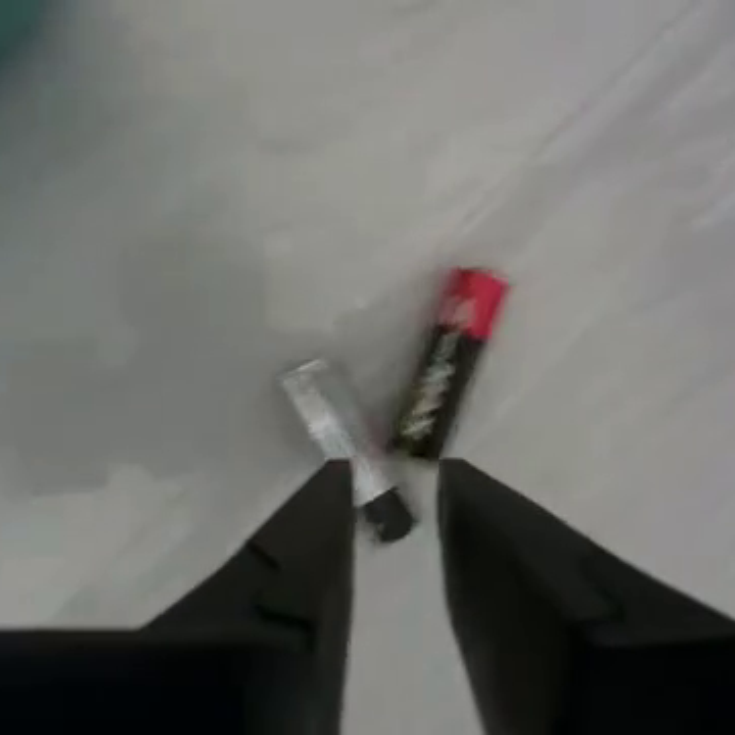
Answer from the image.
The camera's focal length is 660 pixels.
Prompt: depth of the red-and-black AA battery seen at (x=476, y=286)
A) 62.8 cm
B) 16.5 cm
C) 32.2 cm
Response: B

Prompt: which direction should the robot hand go, and how much, to face the red-and-black AA battery seen at (x=476, y=286) straight on
A) left by 2.6 cm; up by 1.9 cm
B) right by 2.6 cm; up by 1.9 cm
Response: B

Prompt: Please say if the small dark silvery battery seen at (x=317, y=388) is on the left or right of the tool.
A) left
B) right
Response: A

Prompt: distance camera the small dark silvery battery seen at (x=317, y=388)
A) 33.1 cm
B) 17.3 cm
Response: B

